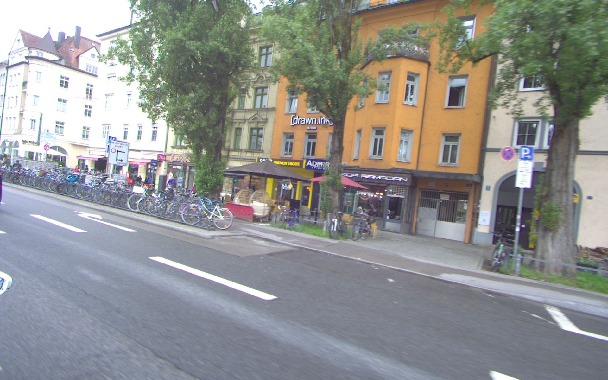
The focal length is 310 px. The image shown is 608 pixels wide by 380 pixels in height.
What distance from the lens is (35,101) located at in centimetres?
5165

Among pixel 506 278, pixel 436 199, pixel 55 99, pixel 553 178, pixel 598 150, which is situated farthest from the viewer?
pixel 55 99

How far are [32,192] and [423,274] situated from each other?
772 inches

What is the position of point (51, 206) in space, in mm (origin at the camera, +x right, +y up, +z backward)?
(-9830, -290, -12106)

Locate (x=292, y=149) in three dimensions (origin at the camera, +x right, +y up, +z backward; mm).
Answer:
(-976, 3599, -24024)

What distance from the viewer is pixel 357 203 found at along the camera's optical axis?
70.9ft

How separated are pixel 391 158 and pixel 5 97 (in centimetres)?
7461

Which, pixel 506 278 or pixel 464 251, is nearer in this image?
pixel 506 278

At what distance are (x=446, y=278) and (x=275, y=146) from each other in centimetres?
1891

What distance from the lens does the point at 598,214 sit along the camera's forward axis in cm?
1482

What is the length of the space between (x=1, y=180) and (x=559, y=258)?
1647cm

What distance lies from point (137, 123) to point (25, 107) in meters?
32.1

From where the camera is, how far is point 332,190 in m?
13.9

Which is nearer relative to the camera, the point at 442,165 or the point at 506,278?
the point at 506,278

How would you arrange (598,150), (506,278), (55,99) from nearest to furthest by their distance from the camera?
(506,278) < (598,150) < (55,99)

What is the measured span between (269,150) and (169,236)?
1701cm

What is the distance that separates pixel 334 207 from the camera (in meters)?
13.8

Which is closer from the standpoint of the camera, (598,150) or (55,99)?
(598,150)

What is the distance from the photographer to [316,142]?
23.0 metres

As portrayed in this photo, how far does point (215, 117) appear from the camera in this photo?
53.0 ft

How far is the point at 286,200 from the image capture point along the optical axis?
26249mm

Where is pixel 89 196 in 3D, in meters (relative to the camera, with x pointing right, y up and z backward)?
(-10.22, 0.08, -14.80)

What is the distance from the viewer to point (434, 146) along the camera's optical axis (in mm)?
18767
